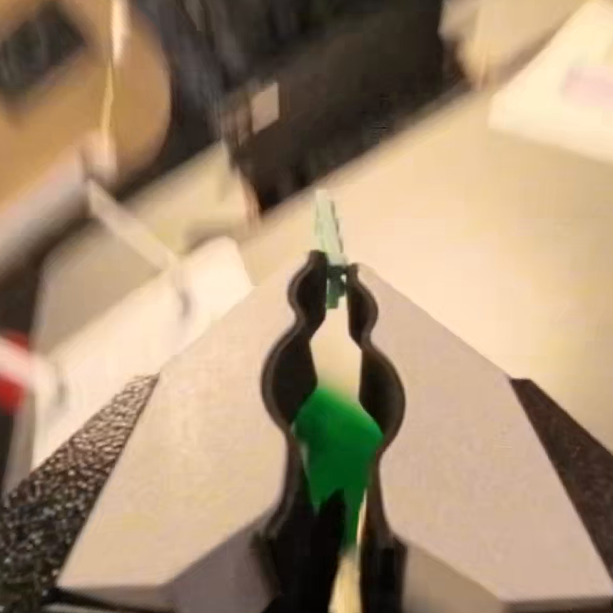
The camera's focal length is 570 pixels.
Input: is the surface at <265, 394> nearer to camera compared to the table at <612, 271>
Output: Yes
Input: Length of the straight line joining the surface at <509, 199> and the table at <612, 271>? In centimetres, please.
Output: About 9.9 cm apart.
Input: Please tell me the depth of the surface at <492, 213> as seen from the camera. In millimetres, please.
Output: That's 399 mm.
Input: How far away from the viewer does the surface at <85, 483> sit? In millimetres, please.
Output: Roughly 77 mm.
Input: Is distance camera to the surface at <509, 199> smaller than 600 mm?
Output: Yes
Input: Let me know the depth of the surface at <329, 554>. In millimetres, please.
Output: Close to 253 mm.
